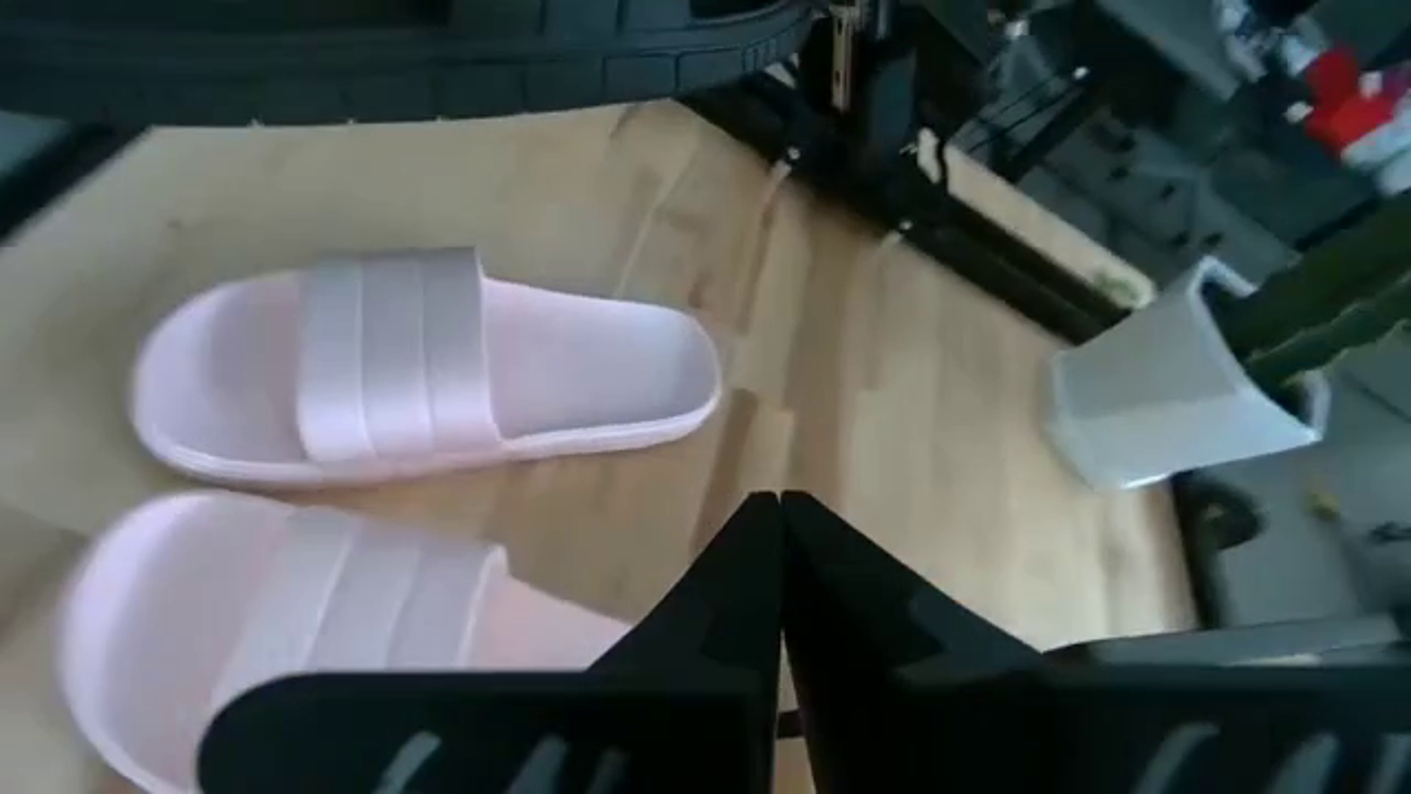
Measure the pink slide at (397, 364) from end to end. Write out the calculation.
True size ≈ 24.4 cm
Edge pixels: (132, 398), (697, 326)
Size in pixels = sqrt((697 - 132)^2 + (398 - 326)^2) = 570 px
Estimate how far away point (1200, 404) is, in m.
0.469
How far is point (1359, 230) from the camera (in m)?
0.430
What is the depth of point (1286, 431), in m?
0.461
